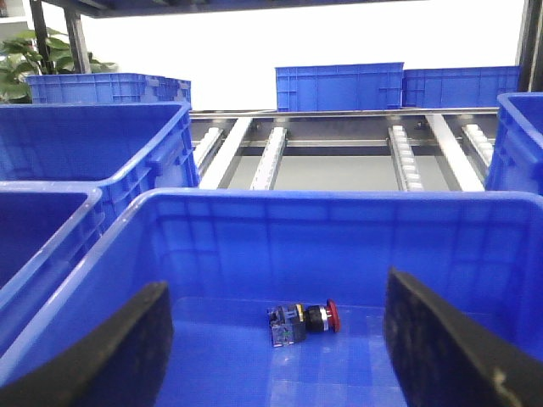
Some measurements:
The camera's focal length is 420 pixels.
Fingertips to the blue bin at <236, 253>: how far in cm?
Estimated at 39.3 cm.
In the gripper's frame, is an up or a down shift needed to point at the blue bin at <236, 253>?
It's down.
